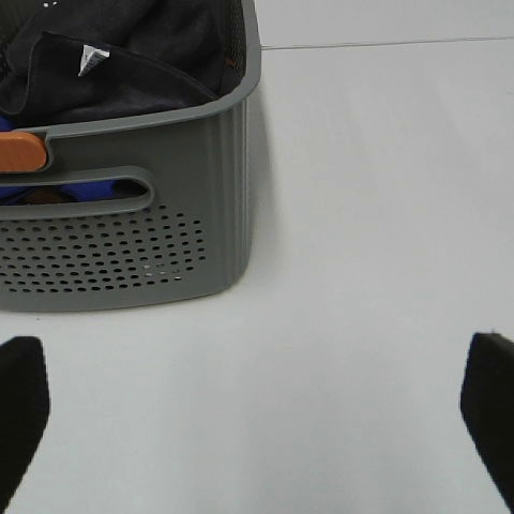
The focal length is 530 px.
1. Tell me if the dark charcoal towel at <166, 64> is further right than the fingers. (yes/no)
no
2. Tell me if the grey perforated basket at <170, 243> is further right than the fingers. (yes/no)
no
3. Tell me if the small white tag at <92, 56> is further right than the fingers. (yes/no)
no
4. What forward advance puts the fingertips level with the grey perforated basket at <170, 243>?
approx. 0.241 meters
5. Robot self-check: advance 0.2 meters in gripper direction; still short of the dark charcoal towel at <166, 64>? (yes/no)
yes
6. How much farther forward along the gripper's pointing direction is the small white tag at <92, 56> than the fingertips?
approx. 0.371 meters
